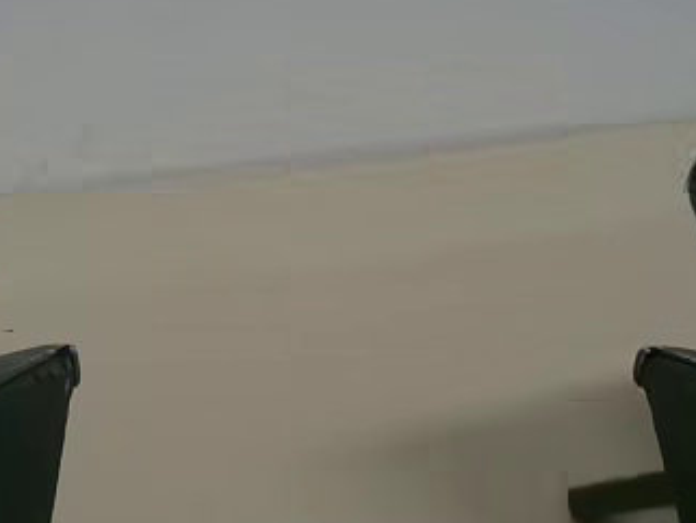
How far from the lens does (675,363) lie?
100 mm

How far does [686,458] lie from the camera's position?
95 mm

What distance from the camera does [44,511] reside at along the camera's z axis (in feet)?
0.280

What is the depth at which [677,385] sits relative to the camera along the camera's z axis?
99 millimetres
